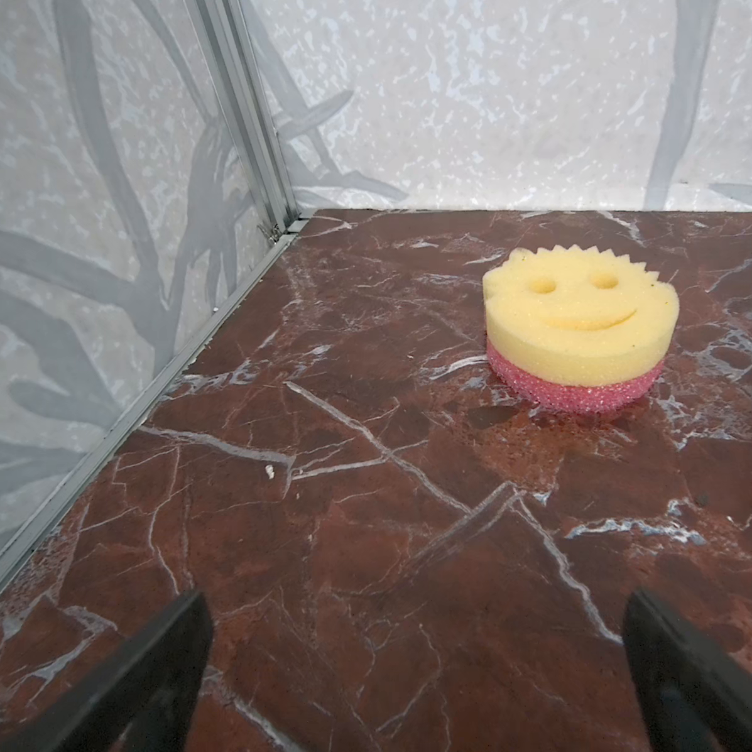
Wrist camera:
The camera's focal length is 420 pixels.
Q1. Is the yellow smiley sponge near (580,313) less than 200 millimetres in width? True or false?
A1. True

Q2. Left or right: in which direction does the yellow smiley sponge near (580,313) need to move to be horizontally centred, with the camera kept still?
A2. Left

